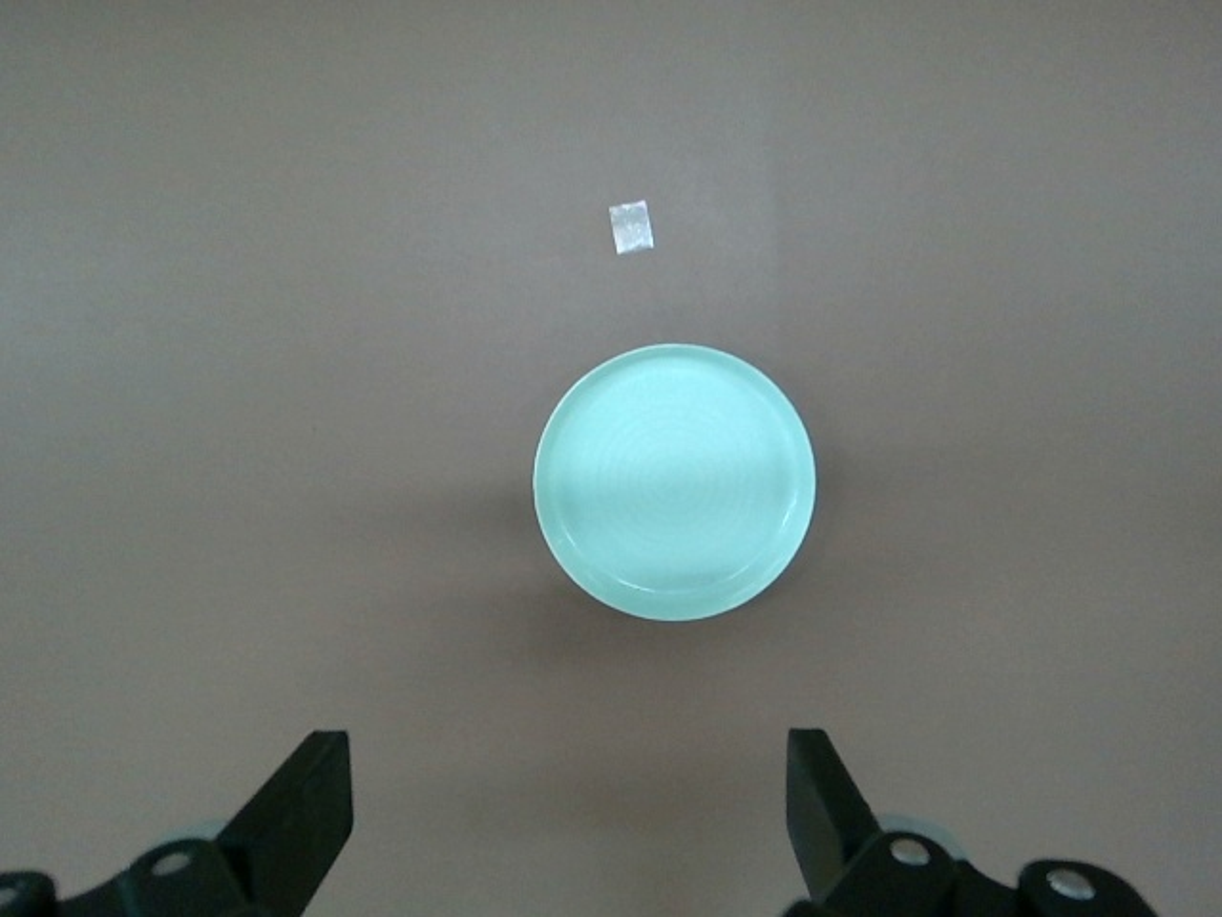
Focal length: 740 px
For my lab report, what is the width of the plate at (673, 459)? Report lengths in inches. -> 7.2
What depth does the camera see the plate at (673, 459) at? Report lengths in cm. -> 49.4
